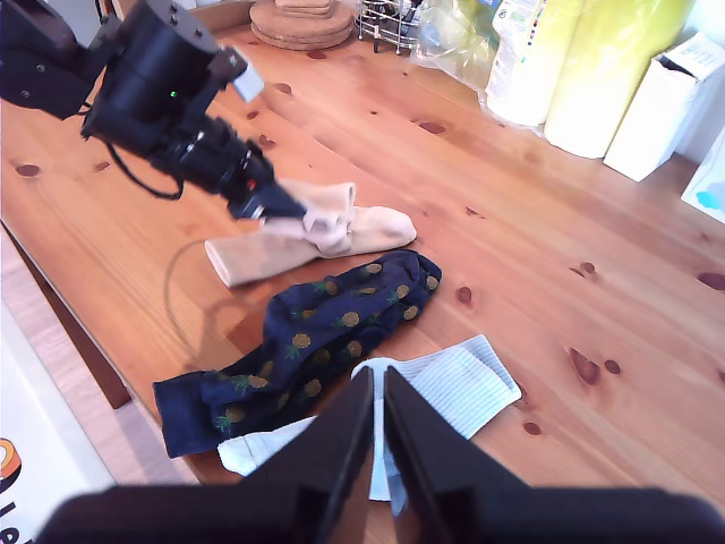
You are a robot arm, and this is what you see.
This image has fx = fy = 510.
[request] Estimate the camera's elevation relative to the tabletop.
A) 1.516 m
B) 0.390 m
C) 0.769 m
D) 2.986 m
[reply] B) 0.390 m
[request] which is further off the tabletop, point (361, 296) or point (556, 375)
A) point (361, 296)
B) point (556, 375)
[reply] A) point (361, 296)
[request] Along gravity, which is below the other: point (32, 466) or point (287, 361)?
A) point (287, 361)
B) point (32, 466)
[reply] B) point (32, 466)
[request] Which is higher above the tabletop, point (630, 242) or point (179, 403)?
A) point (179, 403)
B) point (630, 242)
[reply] A) point (179, 403)
